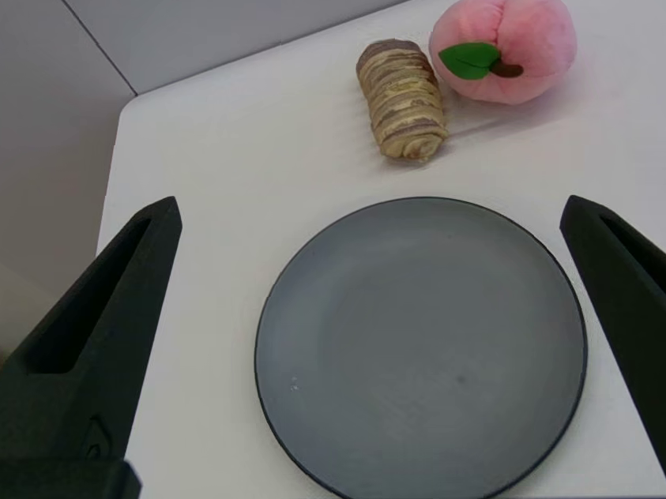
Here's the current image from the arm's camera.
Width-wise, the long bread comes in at 7cm.
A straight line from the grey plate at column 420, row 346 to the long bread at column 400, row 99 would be 22cm long.
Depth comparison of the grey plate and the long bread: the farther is the long bread.
